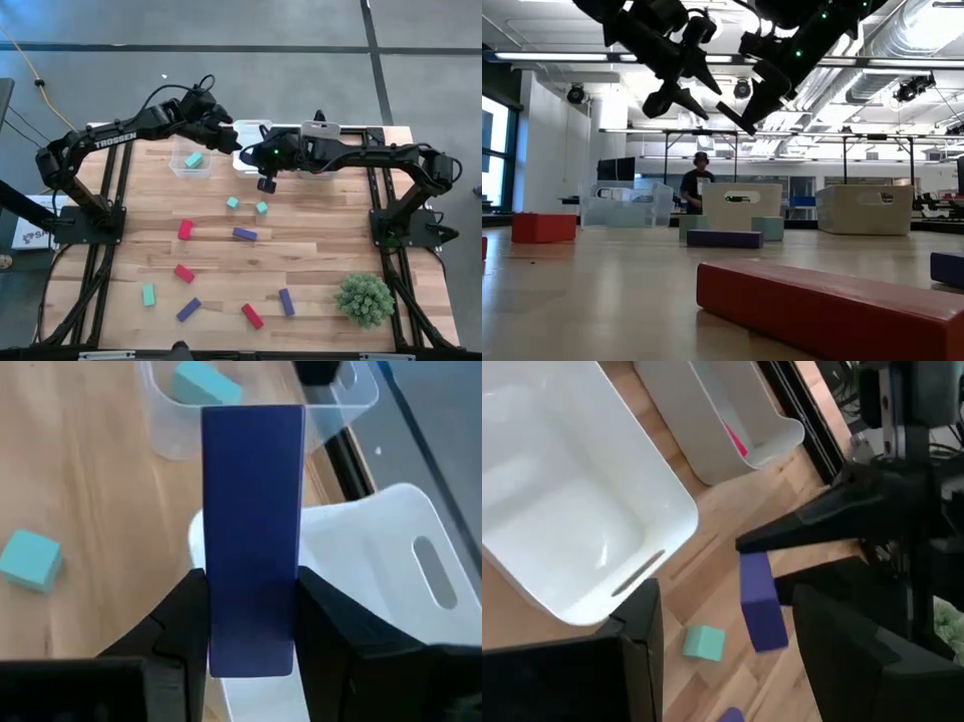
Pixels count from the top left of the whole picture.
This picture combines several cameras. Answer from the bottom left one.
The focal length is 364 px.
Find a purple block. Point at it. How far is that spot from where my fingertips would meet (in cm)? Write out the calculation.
Where the fingertips would meet: at (247, 584), depth ≈ 10.9 cm
Purple block: at (252, 538), depth ≈ 9.5 cm
Ahead = object depth − fingertip depth = 9.5 − 10.9 = -1.4 cm
Right of the fingertips ≈ 0.0 cm
Down from the fingertips ≈ -1.4 cm
Distance = √(ahead² + right² + down²) = √((-1.4)² + 0.0² + (-1.4)²) = 2.0 cm
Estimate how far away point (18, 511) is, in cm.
26.8
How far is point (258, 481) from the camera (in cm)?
9.1
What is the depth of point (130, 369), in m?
0.35
